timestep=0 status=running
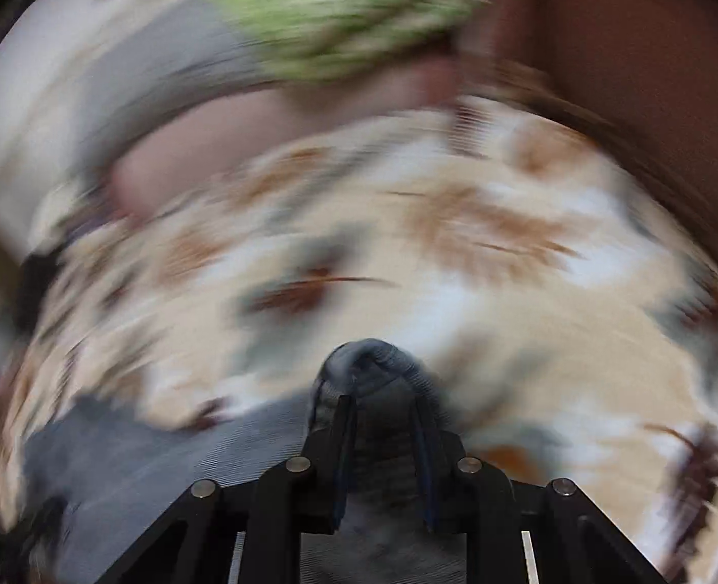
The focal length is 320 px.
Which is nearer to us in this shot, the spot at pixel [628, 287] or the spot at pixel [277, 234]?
That's the spot at pixel [628, 287].
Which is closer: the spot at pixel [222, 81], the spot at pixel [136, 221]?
The spot at pixel [222, 81] is the nearer one.
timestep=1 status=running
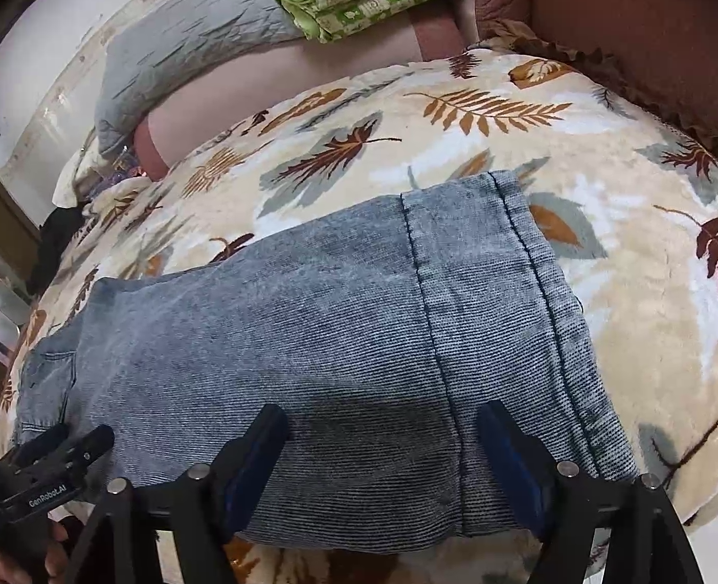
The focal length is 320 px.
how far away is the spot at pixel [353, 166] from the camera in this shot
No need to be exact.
About 26 centimeters from the camera.
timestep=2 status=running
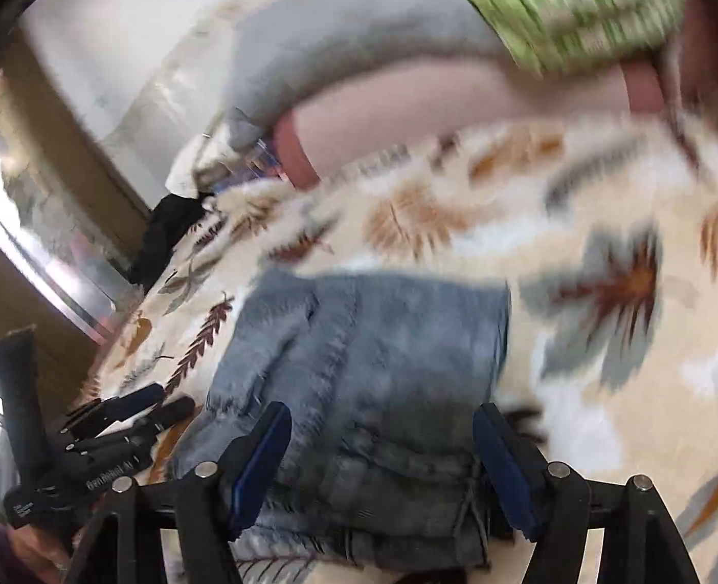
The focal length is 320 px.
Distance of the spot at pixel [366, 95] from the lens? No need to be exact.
I'd estimate 54 centimeters.
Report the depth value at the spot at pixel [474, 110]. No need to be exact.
Maybe 44 centimeters.
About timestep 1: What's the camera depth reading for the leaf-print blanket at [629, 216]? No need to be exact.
13 centimeters or so.
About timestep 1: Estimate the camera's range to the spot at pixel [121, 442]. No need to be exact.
Estimated at 15 centimeters.
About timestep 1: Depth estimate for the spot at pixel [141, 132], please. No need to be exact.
Roughly 57 centimeters.
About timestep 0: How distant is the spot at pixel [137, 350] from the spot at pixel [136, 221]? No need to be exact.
About 46 centimeters, straight-line.
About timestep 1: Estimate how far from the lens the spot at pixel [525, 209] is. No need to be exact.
It's 14 centimeters away.
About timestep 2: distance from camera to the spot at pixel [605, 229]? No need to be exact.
Looks like 20 centimeters.
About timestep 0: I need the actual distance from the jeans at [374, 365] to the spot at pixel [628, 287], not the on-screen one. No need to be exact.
roughly 20 centimeters
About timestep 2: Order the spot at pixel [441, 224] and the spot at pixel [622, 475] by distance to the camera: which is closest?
The spot at pixel [622, 475] is the nearer one.
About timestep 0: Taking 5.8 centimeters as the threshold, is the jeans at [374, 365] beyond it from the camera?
yes
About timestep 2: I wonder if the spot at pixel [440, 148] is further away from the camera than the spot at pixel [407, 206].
yes
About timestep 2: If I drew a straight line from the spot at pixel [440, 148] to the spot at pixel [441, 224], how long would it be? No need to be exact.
About 17 centimeters.
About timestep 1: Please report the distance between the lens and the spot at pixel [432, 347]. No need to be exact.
The depth is 12 centimeters.
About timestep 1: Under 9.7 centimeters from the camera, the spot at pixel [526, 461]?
yes
